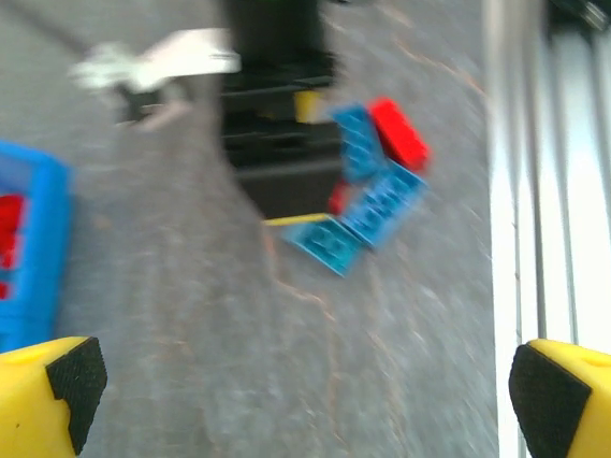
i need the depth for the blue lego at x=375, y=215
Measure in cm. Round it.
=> 33 cm or so.
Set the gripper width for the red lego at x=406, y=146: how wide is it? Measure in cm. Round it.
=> Best guess: 3 cm.
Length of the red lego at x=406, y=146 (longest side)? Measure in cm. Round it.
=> Around 7 cm long.
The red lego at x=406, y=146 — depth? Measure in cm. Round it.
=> 33 cm or so.
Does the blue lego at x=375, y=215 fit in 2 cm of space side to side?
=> no
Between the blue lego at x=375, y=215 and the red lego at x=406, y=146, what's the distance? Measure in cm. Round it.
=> I'd say 6 cm.
